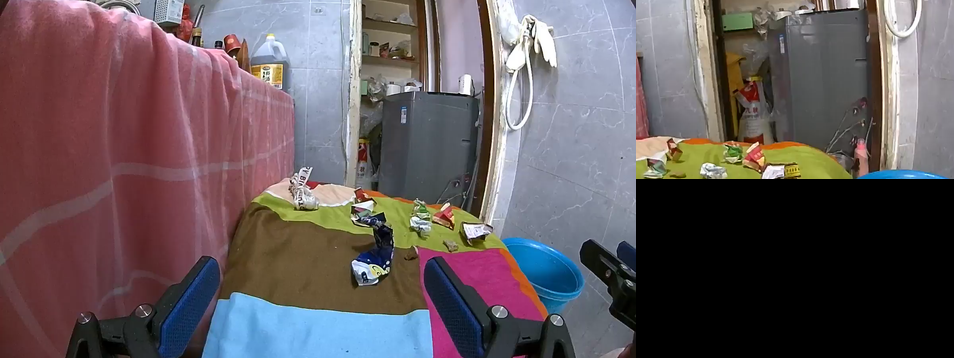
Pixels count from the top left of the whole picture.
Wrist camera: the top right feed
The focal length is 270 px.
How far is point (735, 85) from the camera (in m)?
1.88
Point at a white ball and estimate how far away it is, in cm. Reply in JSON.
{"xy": [713, 173], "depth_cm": 41.7}
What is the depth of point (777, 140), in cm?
186.7
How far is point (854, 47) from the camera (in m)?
1.30
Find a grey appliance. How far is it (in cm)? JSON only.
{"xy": [821, 72], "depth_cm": 131.7}
